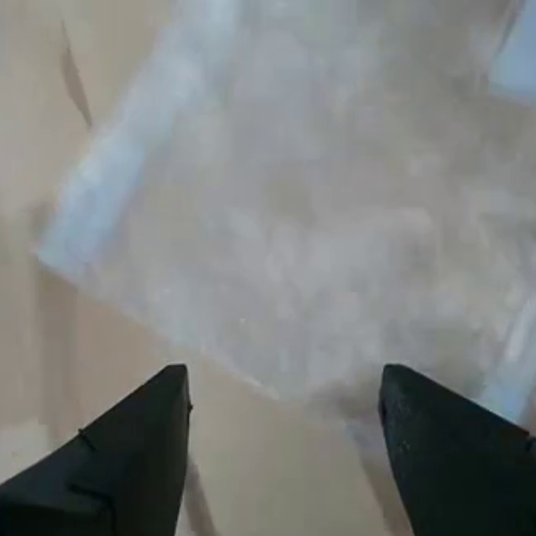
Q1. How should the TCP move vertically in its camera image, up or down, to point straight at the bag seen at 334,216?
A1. Up.

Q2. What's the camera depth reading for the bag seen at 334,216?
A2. Approx. 0.160 meters.

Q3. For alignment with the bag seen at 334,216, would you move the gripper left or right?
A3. Right.

